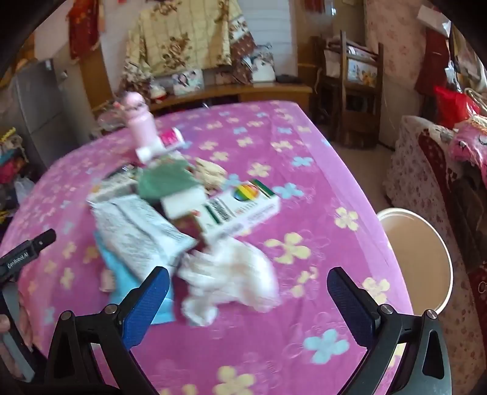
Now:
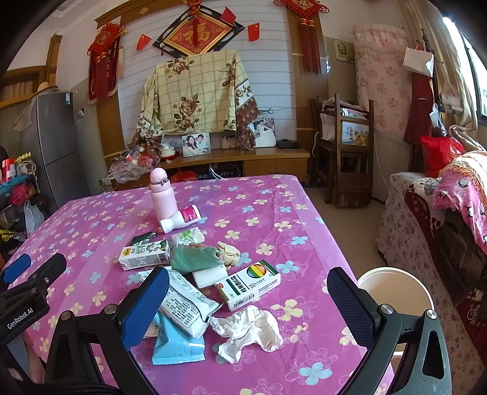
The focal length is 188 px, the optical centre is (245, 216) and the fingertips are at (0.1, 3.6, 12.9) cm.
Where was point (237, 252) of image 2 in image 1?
[222, 171]
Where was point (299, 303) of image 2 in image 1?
[304, 238]
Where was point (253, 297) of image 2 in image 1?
[241, 228]
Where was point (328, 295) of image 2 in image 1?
[342, 230]
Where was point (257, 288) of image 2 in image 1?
[246, 215]
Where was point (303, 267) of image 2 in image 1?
[308, 193]
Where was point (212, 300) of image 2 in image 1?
[184, 235]
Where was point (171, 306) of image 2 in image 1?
[122, 244]
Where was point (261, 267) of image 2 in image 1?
[253, 188]
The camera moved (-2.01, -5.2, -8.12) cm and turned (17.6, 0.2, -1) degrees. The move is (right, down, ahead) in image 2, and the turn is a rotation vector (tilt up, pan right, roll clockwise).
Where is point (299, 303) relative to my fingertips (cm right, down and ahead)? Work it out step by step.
Same point in image 1: (304, 238)
Lens distortion: too large to triangulate
Depth ≈ 28.0 cm
Right of the camera ≈ 8.9 cm
Down from the camera ≈ 14.5 cm
Offset = (right, down, depth) - fingertips = (8.9, 14.5, 28.0) - (0.1, 3.6, 12.9) = (8.8, 10.9, 15.1) cm
If I closed now, would that point be between the fingertips? no
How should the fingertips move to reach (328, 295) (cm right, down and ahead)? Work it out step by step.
Same point in image 1: (342, 230)
Lens distortion: too large to triangulate
Depth ≈ 28.4 cm
Right of the camera ≈ 14.4 cm
Down from the camera ≈ 13.9 cm
Offset = (right, down, depth) - fingertips = (14.4, 13.9, 28.4) - (0.1, 3.6, 12.9) = (14.3, 10.3, 15.5) cm
If I closed now, would that point be between the fingertips? no
